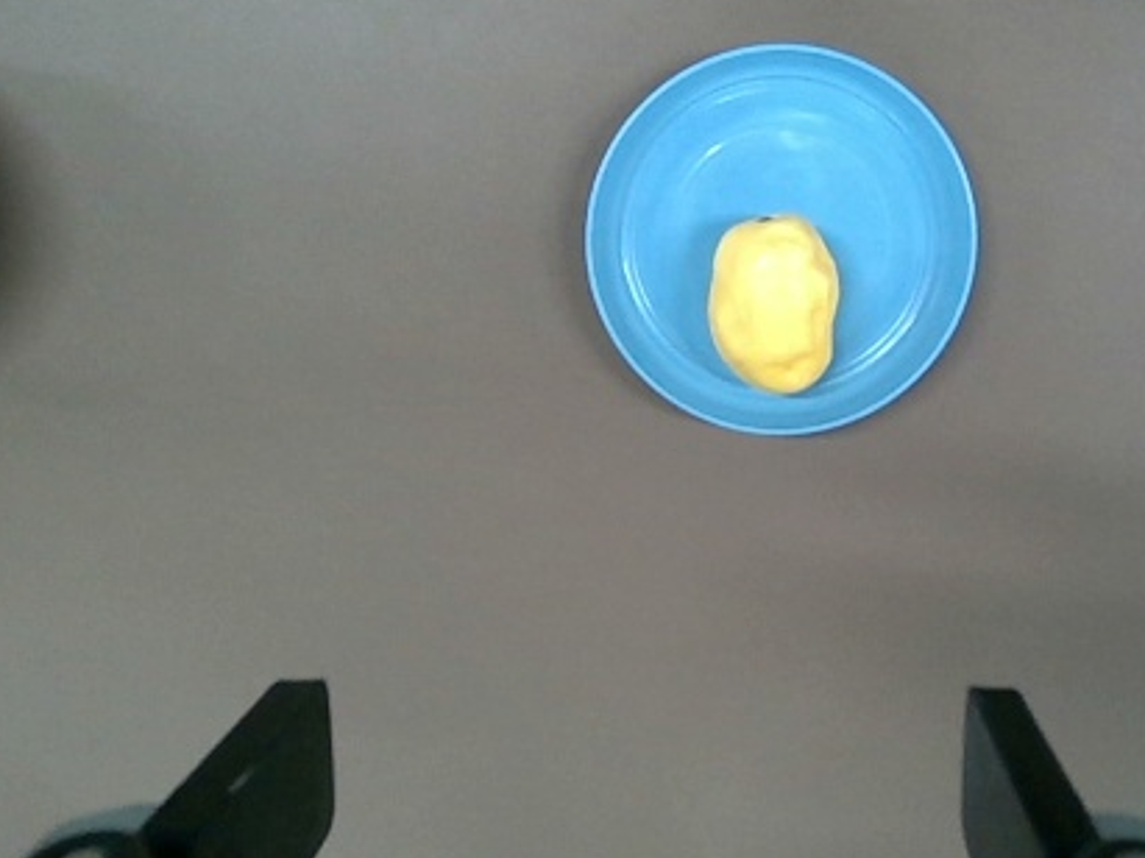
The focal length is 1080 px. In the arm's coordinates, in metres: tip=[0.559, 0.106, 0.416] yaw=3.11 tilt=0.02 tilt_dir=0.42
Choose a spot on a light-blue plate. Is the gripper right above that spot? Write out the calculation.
Light-blue plate: at (761, 132)
Spot straight below the gripper: (713, 342)
Offset right in the image: about 0.026 m
Offset up in the image: about 0.106 m
Image right, in the arm's axes = (cos(yaw), sin(yaw)) = (cos(3.11), sin(3.11)) = (-1.000, 0.032)
Image up, in the arm's axes = (-sin(yaw), cos(yaw)) = (-0.032, -1.000)
Move = offset right * image right + offset up * image up = 0.026 * (-1.000, 0.032) + 0.106 * (-0.032, -1.000) = (-0.029, -0.105) m
Target = tip + move = (0.559, 0.106) + (-0.029, -0.105) = (0.530, 0.001) m
Length of the move = sqrt((-0.029)^2 + (-0.105)^2) = 0.109 m
Lined up (within 0.02 m)? 0.109 >= 0.02, so no
